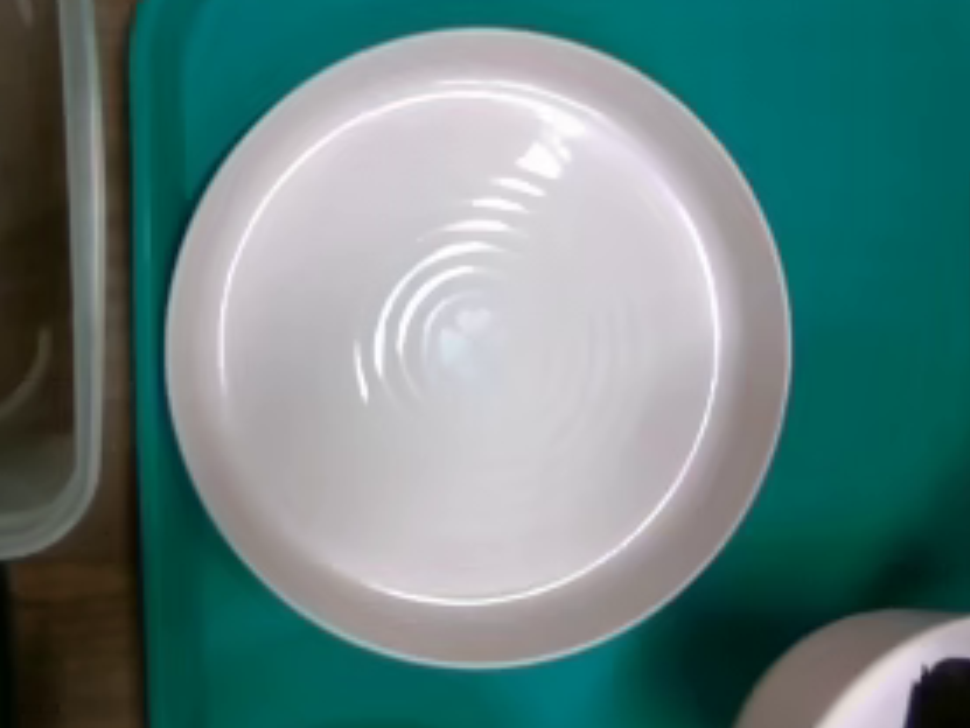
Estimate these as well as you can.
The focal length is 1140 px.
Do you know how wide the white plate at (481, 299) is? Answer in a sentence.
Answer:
Width-wise, the white plate at (481, 299) comes in at 18.5 centimeters.
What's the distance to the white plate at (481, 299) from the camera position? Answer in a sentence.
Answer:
The depth of the white plate at (481, 299) is 34.8 centimeters.
